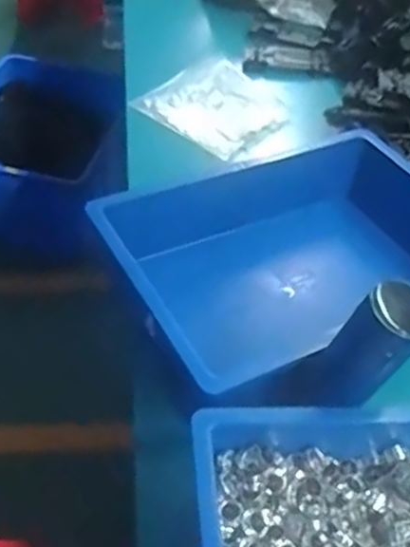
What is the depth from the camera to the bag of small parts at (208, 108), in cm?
119.5
